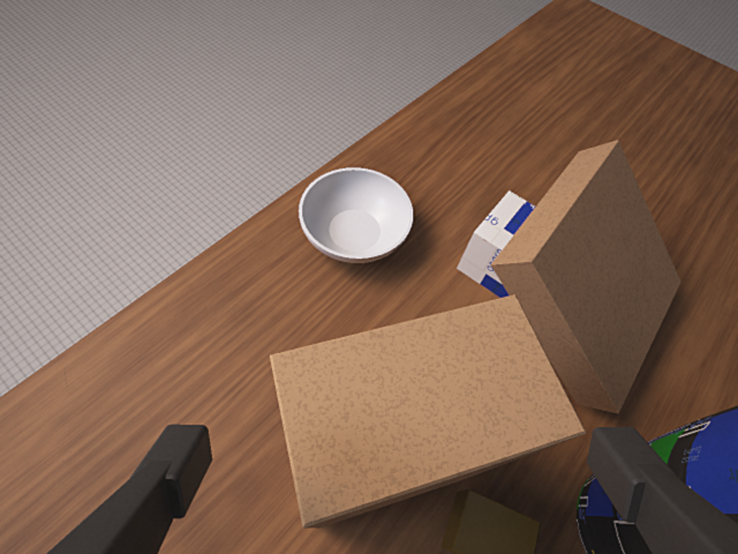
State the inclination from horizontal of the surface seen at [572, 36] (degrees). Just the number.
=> 0
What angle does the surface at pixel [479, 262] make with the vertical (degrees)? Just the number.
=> 0
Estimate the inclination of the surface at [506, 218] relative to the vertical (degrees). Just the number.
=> 90
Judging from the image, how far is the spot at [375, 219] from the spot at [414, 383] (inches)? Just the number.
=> 9
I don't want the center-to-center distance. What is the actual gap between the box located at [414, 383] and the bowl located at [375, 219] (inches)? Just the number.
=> 4
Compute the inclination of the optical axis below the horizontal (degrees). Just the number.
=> 60
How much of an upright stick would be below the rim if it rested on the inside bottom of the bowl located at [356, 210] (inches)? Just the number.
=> 1
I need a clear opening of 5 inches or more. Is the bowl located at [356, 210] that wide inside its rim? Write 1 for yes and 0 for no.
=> 0
